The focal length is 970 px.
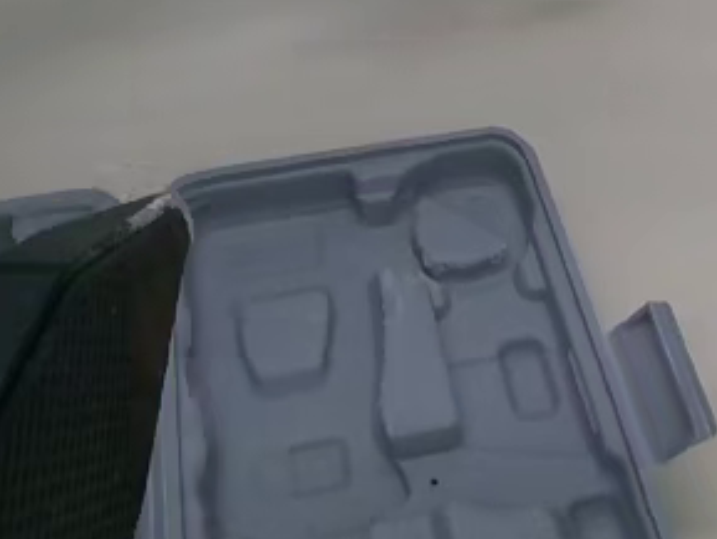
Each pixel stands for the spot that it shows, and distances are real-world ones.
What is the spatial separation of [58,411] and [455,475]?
197 millimetres

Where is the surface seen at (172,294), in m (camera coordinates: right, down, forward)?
(-0.018, 0.002, 0.099)

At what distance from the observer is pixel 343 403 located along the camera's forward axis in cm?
27.5

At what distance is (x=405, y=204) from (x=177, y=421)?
0.312 feet

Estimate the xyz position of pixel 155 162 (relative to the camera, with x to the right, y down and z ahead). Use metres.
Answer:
(-0.068, -0.036, 0.333)

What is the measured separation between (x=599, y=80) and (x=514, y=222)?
0.080 m

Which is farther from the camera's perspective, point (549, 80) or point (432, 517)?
point (549, 80)

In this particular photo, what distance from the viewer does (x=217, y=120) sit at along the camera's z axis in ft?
1.122

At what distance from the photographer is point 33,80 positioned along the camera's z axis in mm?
358

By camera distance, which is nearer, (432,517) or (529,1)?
(432,517)

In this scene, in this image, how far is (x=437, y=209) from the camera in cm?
30.1

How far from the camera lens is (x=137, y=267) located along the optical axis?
8.8 cm

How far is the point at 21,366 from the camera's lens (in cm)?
6.7

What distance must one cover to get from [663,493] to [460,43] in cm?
17.8

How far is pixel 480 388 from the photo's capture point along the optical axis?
0.272m

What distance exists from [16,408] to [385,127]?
27.8cm

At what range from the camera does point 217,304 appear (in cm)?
29.4

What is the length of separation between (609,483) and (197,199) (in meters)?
0.145

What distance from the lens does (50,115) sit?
0.347 m

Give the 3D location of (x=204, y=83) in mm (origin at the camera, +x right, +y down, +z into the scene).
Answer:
(-55, -67, 353)

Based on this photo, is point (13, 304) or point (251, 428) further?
point (251, 428)

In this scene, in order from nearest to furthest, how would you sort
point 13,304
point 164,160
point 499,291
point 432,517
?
point 13,304 → point 432,517 → point 499,291 → point 164,160

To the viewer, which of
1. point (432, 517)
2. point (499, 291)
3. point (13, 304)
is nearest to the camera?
point (13, 304)
